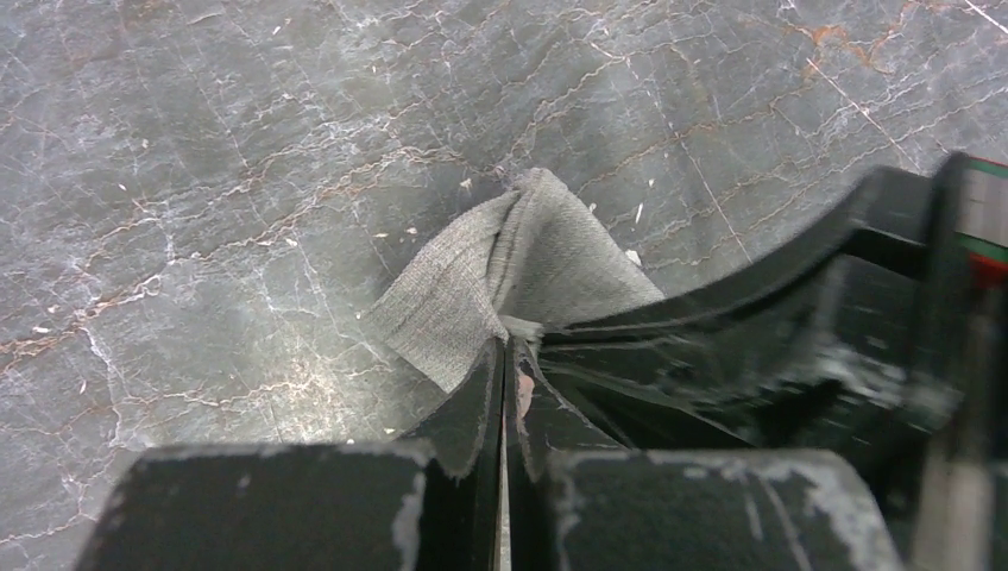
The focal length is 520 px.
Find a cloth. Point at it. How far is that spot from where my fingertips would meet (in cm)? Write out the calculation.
Where the fingertips would meet: at (505, 351), depth ≈ 14.9 cm
Cloth: at (523, 270), depth ≈ 17.2 cm
Ahead = object depth - fingertip depth = 17.2 - 14.9 = 2.3 cm
Right of the fingertips ≈ 0.6 cm
Down from the fingertips ≈ -2.4 cm
Straight-line distance = √(ahead² + right² + down²) = √(2.3² + 0.6² + (-2.4)²) = 3.4 cm
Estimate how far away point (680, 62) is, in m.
0.20
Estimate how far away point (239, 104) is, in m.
0.17
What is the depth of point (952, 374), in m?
0.07
